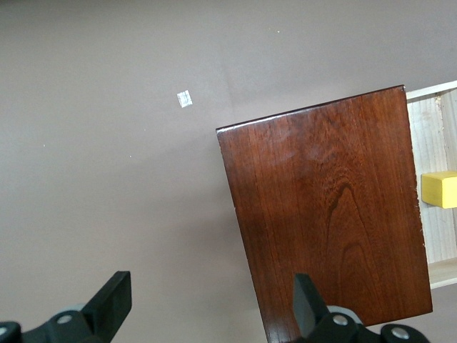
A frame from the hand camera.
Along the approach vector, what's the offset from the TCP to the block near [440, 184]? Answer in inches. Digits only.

10.7

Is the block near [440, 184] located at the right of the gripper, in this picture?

yes

